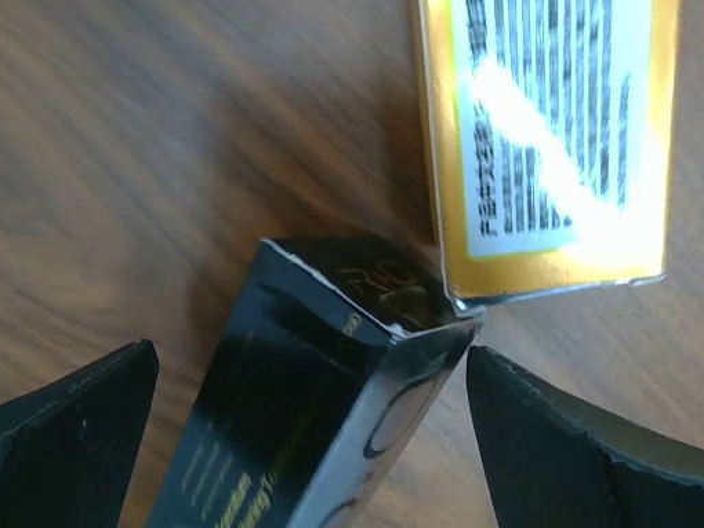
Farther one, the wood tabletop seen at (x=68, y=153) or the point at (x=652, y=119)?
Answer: The wood tabletop seen at (x=68, y=153)
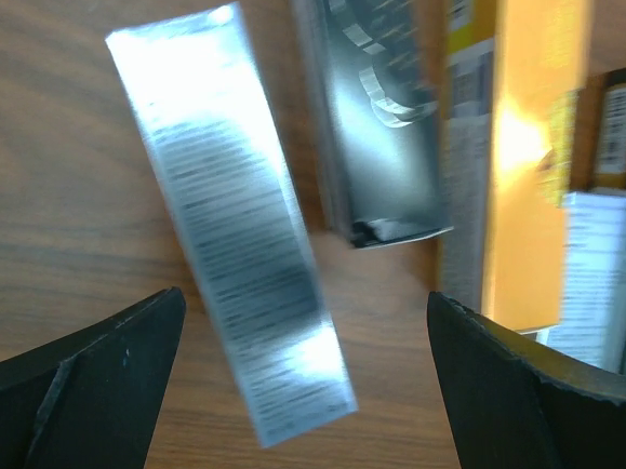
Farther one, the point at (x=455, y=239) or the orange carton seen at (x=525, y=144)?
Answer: The point at (x=455, y=239)
